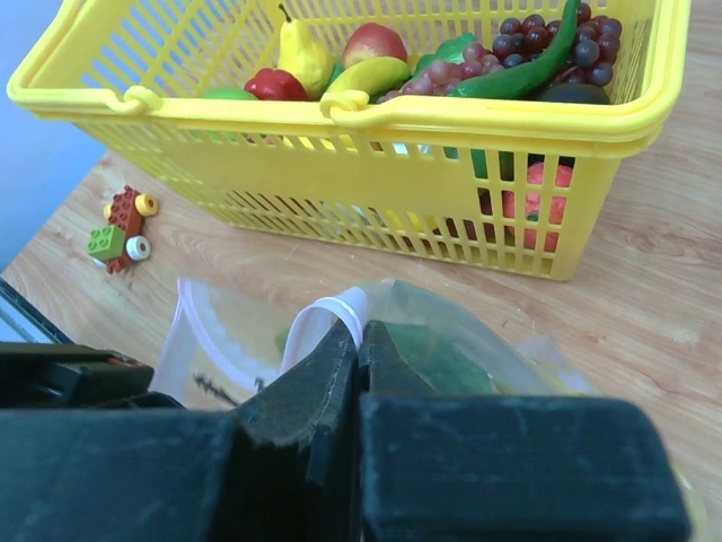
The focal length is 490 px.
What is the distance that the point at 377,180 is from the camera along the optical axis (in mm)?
328

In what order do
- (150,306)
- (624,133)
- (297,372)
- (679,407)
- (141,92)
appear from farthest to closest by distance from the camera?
1. (150,306)
2. (679,407)
3. (141,92)
4. (624,133)
5. (297,372)

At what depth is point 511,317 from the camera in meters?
0.413

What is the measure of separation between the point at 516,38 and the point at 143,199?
45.7cm

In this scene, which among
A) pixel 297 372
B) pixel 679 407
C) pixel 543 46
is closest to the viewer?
pixel 297 372

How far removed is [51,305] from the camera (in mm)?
610

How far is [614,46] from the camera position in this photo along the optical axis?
1.259 feet

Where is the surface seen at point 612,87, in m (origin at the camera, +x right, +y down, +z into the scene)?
(0.208, -0.152, 0.388)

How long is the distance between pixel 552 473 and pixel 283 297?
0.479m

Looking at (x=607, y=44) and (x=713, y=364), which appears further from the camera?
(x=607, y=44)

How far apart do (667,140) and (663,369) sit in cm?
21.9

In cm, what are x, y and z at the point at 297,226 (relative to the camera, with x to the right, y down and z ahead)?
(-6.2, -4.4, 48.0)

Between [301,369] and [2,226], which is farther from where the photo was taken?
[2,226]

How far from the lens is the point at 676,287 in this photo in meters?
0.380

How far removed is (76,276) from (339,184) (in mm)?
435

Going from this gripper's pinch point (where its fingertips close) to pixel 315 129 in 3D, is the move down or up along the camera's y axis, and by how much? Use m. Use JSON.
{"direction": "up", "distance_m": 0.095}

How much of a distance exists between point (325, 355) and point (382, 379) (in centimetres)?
2.2

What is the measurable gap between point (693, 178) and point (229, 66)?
0.473m

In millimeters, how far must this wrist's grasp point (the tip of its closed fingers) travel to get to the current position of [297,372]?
51

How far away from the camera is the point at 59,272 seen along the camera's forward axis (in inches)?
24.85

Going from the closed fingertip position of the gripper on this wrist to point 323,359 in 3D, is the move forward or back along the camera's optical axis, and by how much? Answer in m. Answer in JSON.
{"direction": "back", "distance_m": 0.042}

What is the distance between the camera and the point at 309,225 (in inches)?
18.40

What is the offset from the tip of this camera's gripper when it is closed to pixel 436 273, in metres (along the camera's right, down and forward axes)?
(0.071, -0.015, 0.306)

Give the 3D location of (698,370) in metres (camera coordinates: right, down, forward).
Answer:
(0.253, 0.075, 0.349)

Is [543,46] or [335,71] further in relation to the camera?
[335,71]

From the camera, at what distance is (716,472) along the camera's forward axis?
32.0 cm

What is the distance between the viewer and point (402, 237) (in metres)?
0.424
